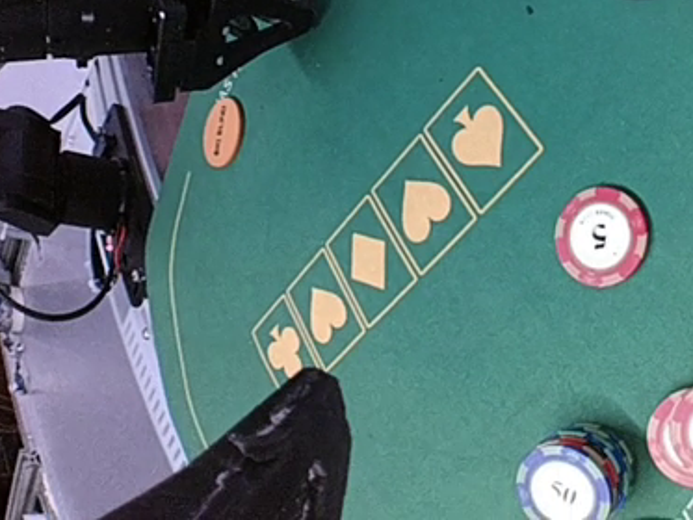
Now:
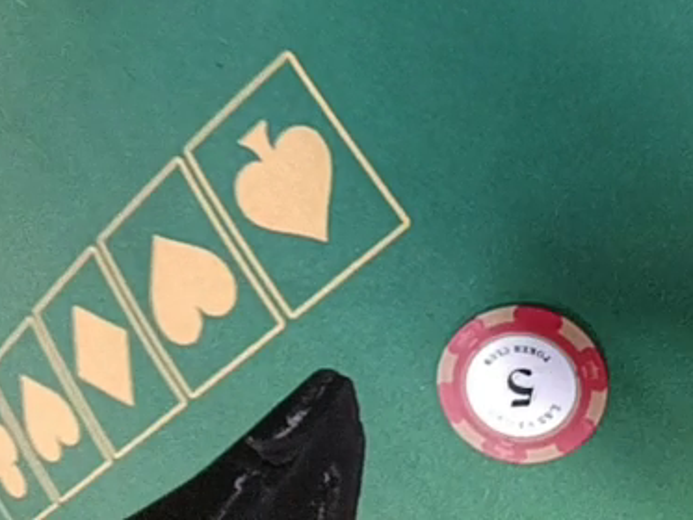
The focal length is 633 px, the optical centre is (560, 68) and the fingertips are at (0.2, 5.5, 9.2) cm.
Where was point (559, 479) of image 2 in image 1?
[620, 297]
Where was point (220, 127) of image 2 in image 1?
[443, 113]
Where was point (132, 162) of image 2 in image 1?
[393, 142]
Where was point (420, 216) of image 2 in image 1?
[549, 145]
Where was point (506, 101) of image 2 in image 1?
[590, 75]
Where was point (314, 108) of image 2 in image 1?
[493, 95]
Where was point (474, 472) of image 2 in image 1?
[574, 297]
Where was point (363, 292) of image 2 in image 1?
[519, 192]
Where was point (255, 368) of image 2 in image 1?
[458, 249]
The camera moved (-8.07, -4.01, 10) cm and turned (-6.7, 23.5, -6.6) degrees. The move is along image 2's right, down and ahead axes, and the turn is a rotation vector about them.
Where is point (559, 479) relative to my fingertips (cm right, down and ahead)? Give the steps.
Match in image 1: (620, 297)
Lens distortion: too large to triangulate
Estimated depth ≈ 13.1 cm
Right of the camera ≈ 0.0 cm
Down from the camera ≈ 9.9 cm
From the fingertips = (right, down, depth) - fingertips = (0.0, 9.9, 13.1) - (0.2, 5.5, 9.2) = (-0.2, 4.4, 3.9) cm
Between the fingers? no
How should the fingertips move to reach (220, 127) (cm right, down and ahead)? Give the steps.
Match in image 1: (443, 113)
Lens distortion: large, but it has little effect on this depth
With the camera's turn undone = (443, 113) rotated by (6.7, -23.5, 6.6) degrees = (133, 6)
Parallax in y = 6 - 127 = -121 px
Pixels from centre = 6 - 68 = -62 px
Depth = (focal length × move down - pixels from centre × move ahead) / parallax = (633 × (-4.01) - (-62) × 10) / (-121) = (-2538.33 - (-620)) / (-121) = -1918.33 / (-121) = 15.9 cm
Right of the camera ≈ -9.5 cm
Down from the camera ≈ 1.6 cm
From the fingertips = (right, down, depth) - fingertips = (-9.5, 1.6, 15.9) - (0.2, 5.5, 9.2) = (-9.7, -3.9, 6.7) cm
Between the fingers? no
